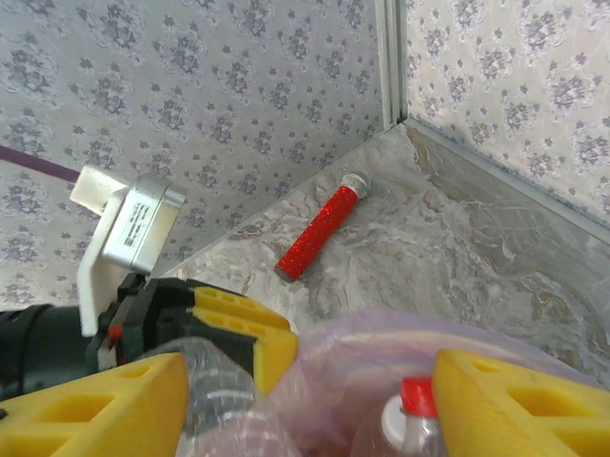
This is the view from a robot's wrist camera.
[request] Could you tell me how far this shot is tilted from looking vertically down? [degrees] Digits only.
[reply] 39
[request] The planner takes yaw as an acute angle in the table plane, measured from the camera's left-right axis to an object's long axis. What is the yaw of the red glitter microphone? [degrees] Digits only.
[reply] 50
